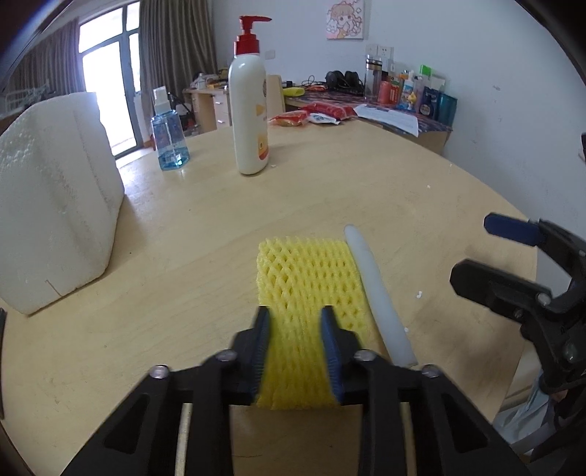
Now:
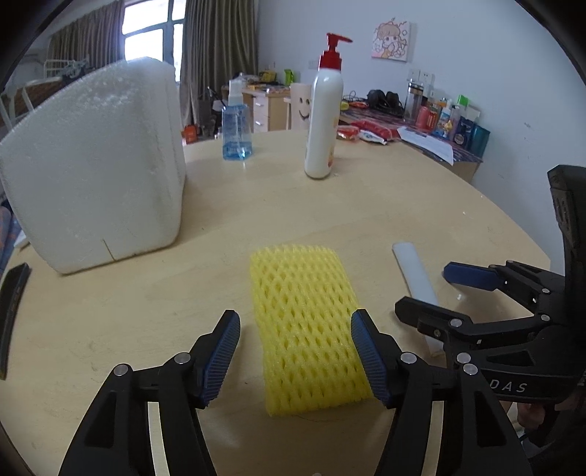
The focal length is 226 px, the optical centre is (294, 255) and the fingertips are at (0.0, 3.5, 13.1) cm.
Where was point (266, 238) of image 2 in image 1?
[185, 255]
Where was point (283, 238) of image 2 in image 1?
[200, 253]
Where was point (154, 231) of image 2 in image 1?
[83, 266]
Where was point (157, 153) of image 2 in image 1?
[65, 192]
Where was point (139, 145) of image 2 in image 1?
[47, 191]
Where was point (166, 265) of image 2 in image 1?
[99, 297]
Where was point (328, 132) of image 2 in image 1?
[252, 122]
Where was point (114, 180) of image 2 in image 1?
[38, 227]
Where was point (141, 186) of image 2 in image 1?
[60, 227]
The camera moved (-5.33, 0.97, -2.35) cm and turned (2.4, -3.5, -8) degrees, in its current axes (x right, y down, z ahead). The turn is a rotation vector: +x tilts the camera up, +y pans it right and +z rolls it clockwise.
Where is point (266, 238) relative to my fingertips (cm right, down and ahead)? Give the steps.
Match in image 1: (185, 255)
Lens distortion: too large to triangulate
Depth: about 19.6 cm
Right of the camera = (x - centre x) * depth / focal length = (266 - 294) * 19.6 / 226 = -2.4 cm
Down from the camera = (y - centre y) * depth / focal length = (238 - 255) * 19.6 / 226 = -1.5 cm
From the fingertips = (right, down, depth) - fingertips = (-2.4, -1.5, 19.6) - (0.0, 3.5, 13.1) = (-2.4, -5.0, 6.5) cm
If I closed now, would that point be between the fingertips? no
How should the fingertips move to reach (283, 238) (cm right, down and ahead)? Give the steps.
Match in image 1: (200, 253)
Lens distortion: small
Without the rotation = (200, 253) rotated by (-2.4, 3.5, 8) degrees = (216, 251)
Shift in x = 216 - 283 = -67 px
Pixels from centre = 216 - 294 = -78 px
Depth = (focal length * move right - pixels from centre * move ahead) / shift = (226 * (-5.33) - (-78) * (-2.35)) / (-67) = (-1204.58 - 183.3) / (-67) = -1387.88 / (-67) = 20.7 cm
Right of the camera = (x - centre x) * depth / focal length = (283 - 294) * 20.7 / 226 = -1.0 cm
Down from the camera = (y - centre y) * depth / focal length = (238 - 255) * 20.7 / 226 = -1.6 cm
From the fingertips = (right, down, depth) - fingertips = (-1.0, -1.6, 20.7) - (0.0, 3.5, 13.1) = (-1.0, -5.1, 7.6) cm
If I closed now, would that point be between the fingertips? no
